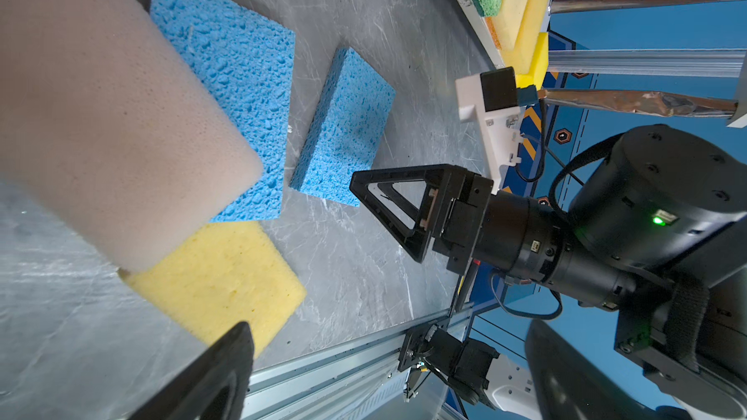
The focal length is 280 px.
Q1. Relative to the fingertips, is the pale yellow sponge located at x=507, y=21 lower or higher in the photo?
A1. higher

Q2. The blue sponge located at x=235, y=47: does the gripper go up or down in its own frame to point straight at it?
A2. up

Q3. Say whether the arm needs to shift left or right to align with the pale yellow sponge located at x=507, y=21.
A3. right

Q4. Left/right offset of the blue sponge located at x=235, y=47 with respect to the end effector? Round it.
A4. 9cm left

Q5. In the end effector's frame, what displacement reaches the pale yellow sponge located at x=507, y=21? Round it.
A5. 14cm right / 9cm up / 29cm forward

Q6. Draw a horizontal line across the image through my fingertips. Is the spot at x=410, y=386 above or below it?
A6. below

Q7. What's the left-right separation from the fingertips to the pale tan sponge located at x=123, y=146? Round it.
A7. 11cm left

